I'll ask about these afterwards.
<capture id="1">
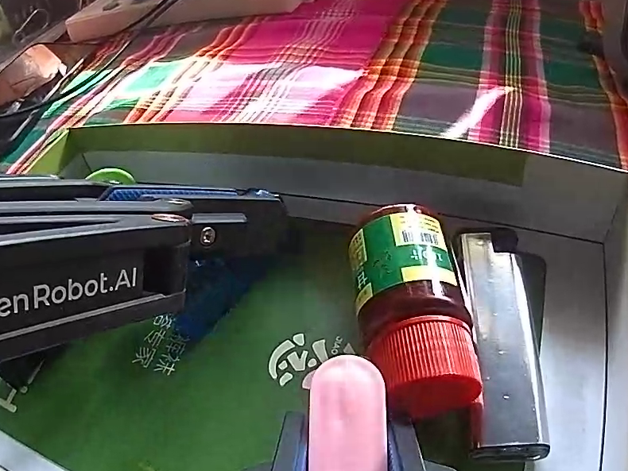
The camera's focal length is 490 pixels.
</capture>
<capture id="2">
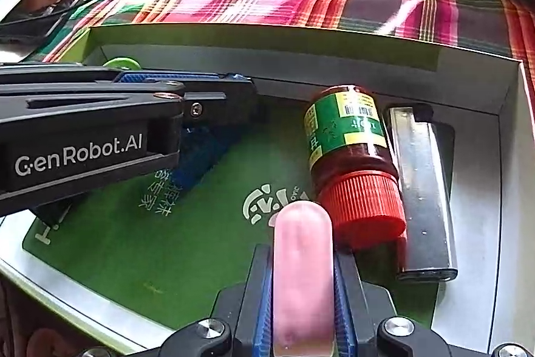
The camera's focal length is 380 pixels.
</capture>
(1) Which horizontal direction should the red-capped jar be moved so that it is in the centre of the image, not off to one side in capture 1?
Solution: left
